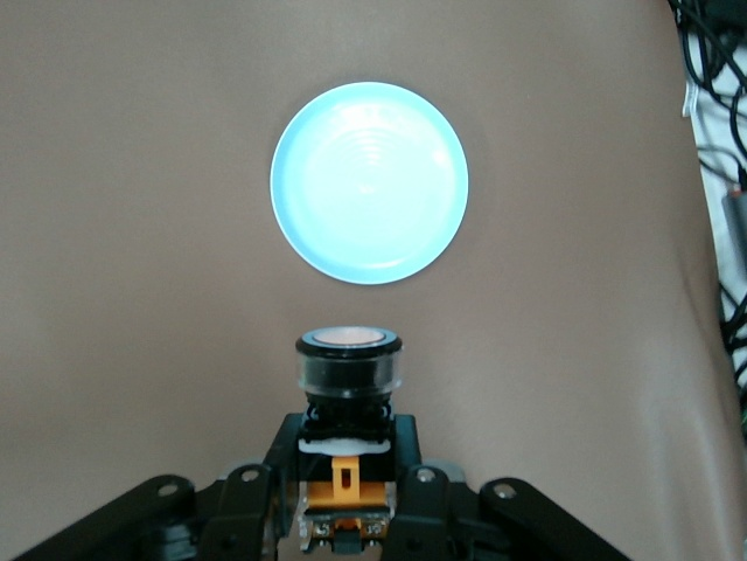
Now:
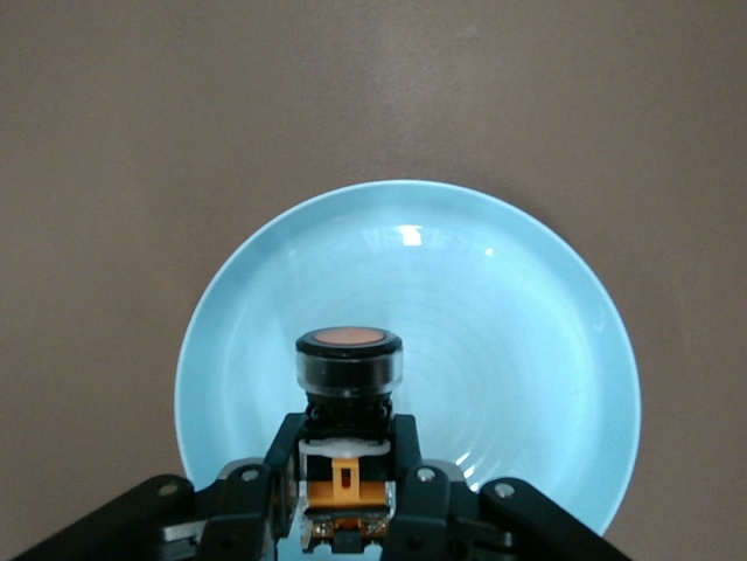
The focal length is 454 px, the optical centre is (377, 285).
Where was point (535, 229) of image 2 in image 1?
[413, 97]
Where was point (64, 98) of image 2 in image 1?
[189, 68]
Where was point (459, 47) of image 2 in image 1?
[370, 19]
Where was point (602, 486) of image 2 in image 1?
[458, 205]
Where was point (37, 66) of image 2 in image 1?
[174, 54]
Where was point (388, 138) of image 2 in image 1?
[344, 66]
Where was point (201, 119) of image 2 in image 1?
[257, 69]
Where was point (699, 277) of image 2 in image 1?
[490, 111]
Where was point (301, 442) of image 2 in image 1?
on the gripper
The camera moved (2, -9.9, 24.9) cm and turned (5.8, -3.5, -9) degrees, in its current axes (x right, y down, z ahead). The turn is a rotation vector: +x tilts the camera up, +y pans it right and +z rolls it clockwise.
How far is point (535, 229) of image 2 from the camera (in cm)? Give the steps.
Same point in image 1: (413, 97)
Lens distortion: small
Corrected for the turn = (413, 97) rotated by (-5.8, 3.5, 9) degrees = (464, 157)
Shift in y = 157 - 229 = -72 px
Pixels from centre = 157 - 285 = -128 px
Depth = (focal length * move down - pixels from centre * move ahead) / shift = (454 * (-9.9) - (-128) * 24.9) / (-72) = (-4494.6 - (-3187.2)) / (-72) = -1307.4 / (-72) = 18.2 cm
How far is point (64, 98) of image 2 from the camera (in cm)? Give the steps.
Same point in image 1: (189, 68)
Lens distortion: small
Corrected for the turn = (189, 68) rotated by (-5.8, 3.5, 9) degrees = (258, 103)
Shift in x = 258 - 64 = 194 px
Pixels from centre = 258 - 377 = -119 px
Depth = (focal length * move right - pixels from centre * move ahead) / shift = (454 * 2 - (-119) * 24.9) / 194 = (908 - (-2963.1)) / 194 = 3871.1 / 194 = 20.0 cm
